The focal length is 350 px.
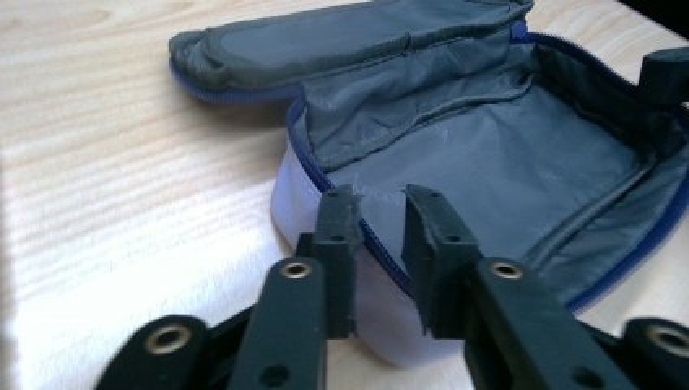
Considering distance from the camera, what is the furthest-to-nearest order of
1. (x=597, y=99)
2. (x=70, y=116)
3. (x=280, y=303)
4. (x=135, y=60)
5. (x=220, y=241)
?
(x=597, y=99) > (x=135, y=60) > (x=70, y=116) > (x=220, y=241) > (x=280, y=303)

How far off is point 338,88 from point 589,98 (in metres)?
0.169

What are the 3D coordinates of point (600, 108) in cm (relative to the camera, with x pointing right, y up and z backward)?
(16.4, 5.6, -22.4)

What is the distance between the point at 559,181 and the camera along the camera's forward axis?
19.6cm

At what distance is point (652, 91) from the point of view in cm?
19.1

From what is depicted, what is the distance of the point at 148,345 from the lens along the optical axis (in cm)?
5.6

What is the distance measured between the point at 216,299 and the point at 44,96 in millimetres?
133

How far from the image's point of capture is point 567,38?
0.327 metres

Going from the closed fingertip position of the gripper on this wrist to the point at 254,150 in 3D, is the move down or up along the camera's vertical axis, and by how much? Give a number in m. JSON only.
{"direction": "up", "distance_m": 0.029}

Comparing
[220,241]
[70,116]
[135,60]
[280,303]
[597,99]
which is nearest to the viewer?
[280,303]

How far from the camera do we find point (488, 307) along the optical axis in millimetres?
63

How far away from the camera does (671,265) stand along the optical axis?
182 mm

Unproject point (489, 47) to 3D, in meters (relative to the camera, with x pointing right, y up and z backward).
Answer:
(0.095, 0.096, -0.228)

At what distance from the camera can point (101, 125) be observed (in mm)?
163

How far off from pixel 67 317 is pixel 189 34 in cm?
13.9

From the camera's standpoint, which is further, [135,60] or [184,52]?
[135,60]

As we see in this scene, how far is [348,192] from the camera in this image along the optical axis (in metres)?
0.098

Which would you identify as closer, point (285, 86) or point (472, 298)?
point (472, 298)

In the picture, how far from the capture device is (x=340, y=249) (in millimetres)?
74

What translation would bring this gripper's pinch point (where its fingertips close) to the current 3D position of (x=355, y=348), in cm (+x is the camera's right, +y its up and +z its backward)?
(-0.6, -4.8, -1.5)

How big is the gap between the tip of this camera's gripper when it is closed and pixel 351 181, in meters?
0.061

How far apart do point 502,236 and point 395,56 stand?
0.369 feet

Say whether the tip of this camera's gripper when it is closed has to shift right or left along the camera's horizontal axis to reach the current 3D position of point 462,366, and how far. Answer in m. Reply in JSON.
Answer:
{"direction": "right", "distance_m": 0.032}

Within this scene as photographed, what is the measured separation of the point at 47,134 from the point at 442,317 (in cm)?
17.9

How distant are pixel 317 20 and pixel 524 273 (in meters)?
0.184

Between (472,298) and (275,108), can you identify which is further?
(275,108)

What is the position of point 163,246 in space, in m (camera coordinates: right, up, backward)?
(-0.070, -0.020, -0.136)
